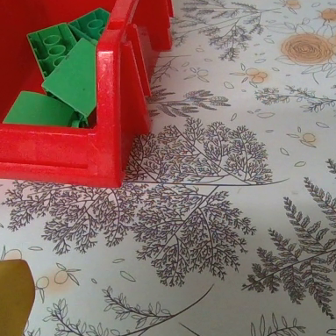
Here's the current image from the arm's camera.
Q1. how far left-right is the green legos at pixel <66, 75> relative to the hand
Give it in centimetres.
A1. left 7.7 cm

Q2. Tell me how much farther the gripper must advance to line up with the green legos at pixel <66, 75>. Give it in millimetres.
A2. 126 mm

